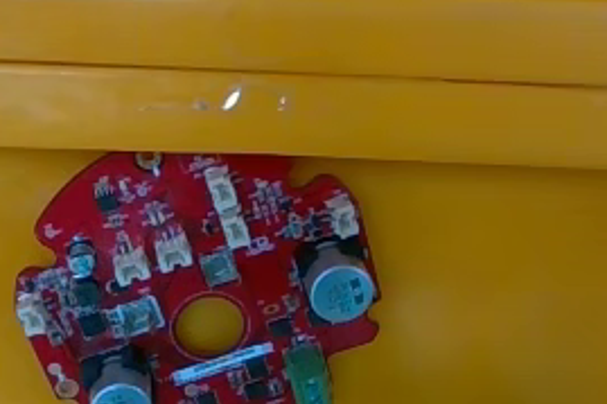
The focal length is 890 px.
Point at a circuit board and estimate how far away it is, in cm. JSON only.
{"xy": [127, 249], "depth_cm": 22.1}
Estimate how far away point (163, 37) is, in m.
0.16
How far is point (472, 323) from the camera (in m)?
0.25
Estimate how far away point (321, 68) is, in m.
0.16
